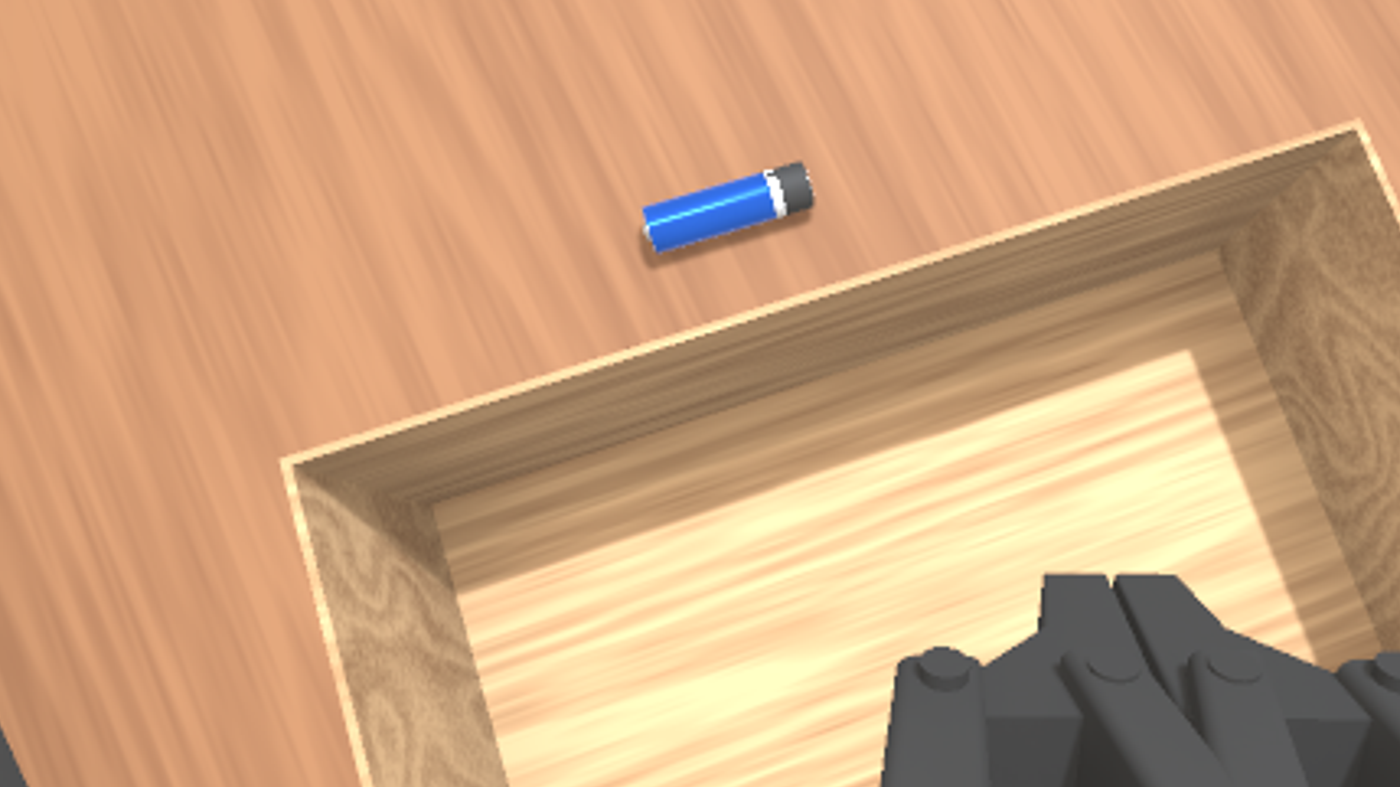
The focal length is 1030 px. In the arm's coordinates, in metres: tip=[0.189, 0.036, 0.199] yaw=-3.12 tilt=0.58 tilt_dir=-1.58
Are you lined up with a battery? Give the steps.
Battery: pixel (729, 207)
Where the gripper would land: (918, 613)
Error right in the image ≈ -0.057 m
Error up in the image ≈ 0.116 m
Image right, in the arm's axes = (cos(yaw), sin(yaw)) = (cos(-3.12), sin(-3.12)) = (-1.000, -0.022)
Image up, in the arm's axes = (-sin(yaw), cos(yaw)) = (0.022, -1.000)
Move = error right · image right + error up · image up = -0.057 · (-1.000, -0.022) + 0.116 · (0.022, -1.000) = (0.060, -0.115) m
New position = tip + move = (0.189, 0.036) + (0.060, -0.115) = (0.249, -0.079) m
Length of the move = √(0.060² + (-0.115)²) = 0.130 m
Lined up (within 0.02 m)? 0.130 ≥ 0.02, so no
